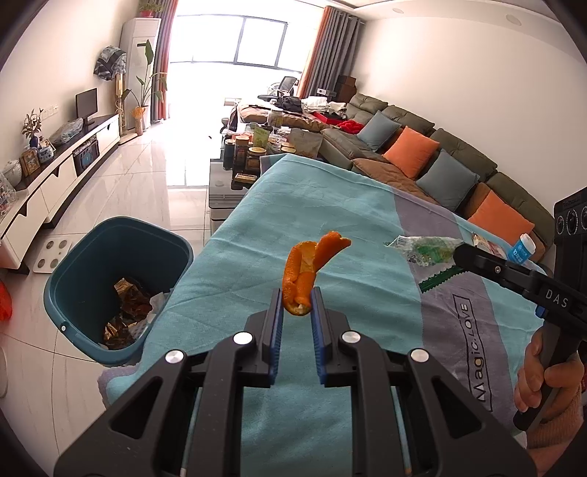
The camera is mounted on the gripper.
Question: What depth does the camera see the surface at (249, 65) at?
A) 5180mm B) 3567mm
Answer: B)

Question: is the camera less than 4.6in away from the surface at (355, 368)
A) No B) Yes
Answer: B)

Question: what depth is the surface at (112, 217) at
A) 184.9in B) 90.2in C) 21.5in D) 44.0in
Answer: D)

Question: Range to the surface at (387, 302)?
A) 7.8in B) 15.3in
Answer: A)

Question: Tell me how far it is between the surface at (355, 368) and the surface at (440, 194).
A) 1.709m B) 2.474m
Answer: A)

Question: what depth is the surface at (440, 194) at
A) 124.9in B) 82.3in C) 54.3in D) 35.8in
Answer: C)

